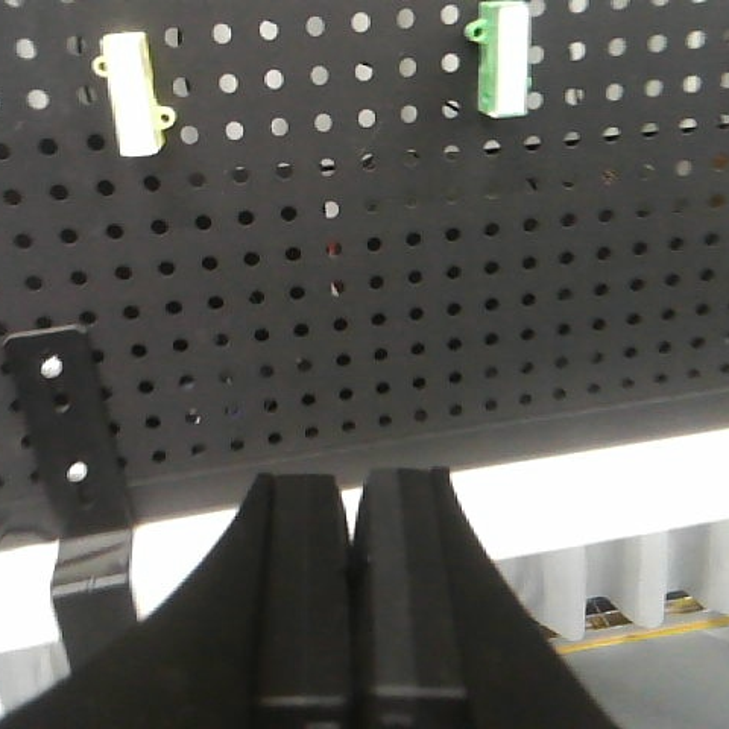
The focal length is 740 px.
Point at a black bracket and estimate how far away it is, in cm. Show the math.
Pixel: (52, 360)
Edges: (49, 500), (125, 485)
Size in the image = sqrt((125 - 49)^2 + (500 - 485)^2) = 77 px
Real size ≈ 3.0 cm
Depth = focal length * real size / size in the image = 740 * 3.0 / 77 = 28.8 cm
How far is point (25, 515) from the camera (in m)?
0.30
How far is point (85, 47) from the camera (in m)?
0.25
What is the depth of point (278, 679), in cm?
7.0
